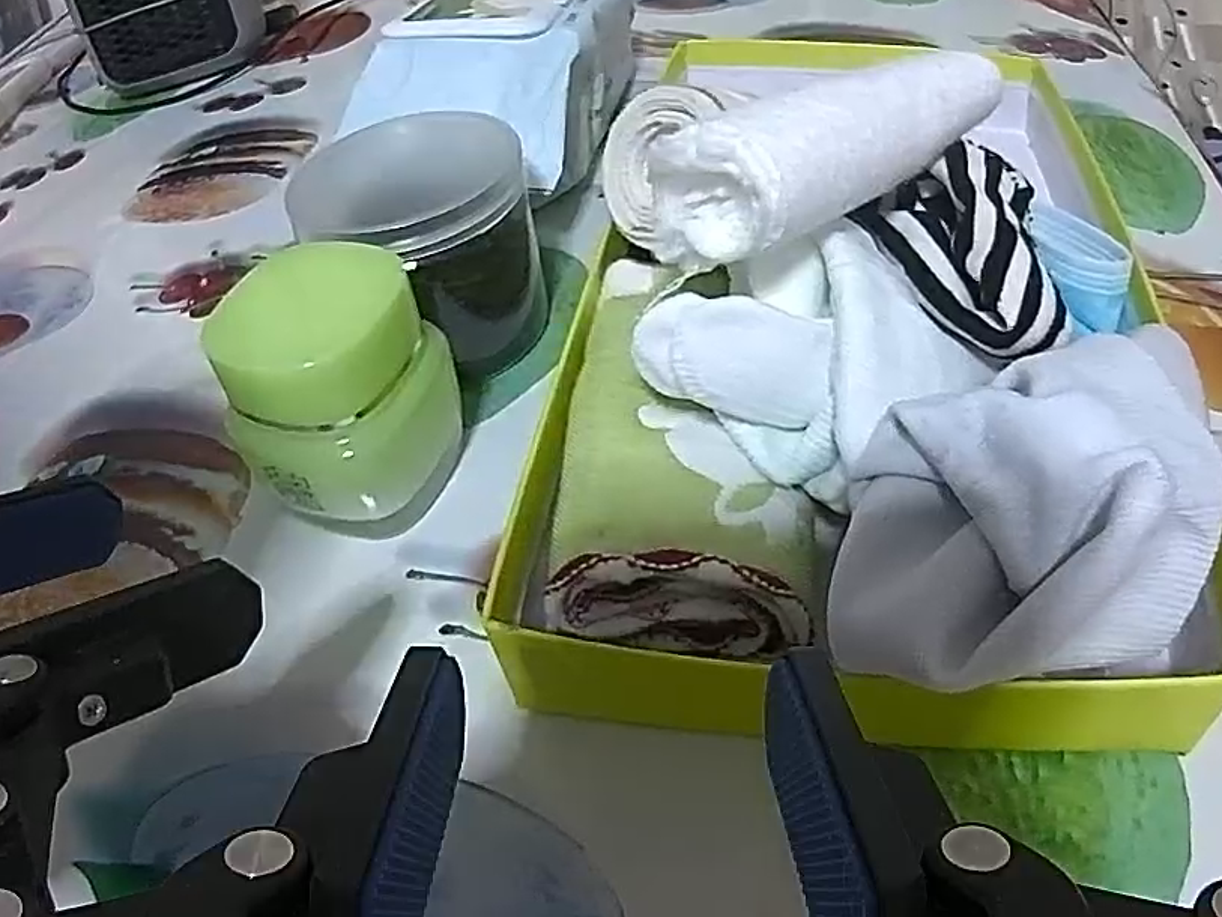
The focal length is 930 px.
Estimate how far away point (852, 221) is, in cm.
19.7
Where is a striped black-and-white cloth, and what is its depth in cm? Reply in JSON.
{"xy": [958, 223], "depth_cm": 19.2}
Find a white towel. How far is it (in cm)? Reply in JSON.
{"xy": [1033, 522], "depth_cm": 13.5}
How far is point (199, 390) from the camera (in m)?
0.29
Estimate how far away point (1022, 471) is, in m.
0.14
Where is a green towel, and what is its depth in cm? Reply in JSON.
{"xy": [674, 549], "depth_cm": 17.2}
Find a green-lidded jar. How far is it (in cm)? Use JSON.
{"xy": [340, 387], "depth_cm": 19.9}
